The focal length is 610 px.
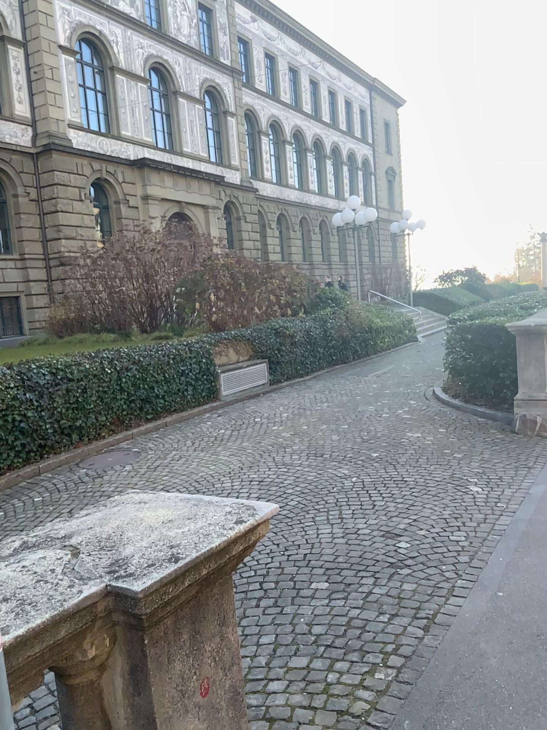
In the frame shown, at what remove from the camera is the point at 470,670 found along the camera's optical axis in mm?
2652

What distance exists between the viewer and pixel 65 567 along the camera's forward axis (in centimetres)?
122

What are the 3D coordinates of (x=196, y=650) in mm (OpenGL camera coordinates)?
(-178, -688, -1429)

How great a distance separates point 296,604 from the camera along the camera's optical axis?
3.43 meters

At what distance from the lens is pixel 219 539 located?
4.53 feet

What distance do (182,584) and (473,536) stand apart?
3316 mm

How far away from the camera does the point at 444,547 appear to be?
402 centimetres

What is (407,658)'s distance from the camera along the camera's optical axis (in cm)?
277

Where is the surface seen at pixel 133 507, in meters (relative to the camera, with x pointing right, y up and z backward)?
(-0.36, -0.39, -1.58)

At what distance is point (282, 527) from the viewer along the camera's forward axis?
474 cm

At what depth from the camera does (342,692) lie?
254cm

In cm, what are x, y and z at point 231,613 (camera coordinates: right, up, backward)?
(-11, -65, -155)

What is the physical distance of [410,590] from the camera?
345cm

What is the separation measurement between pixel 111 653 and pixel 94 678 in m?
0.08
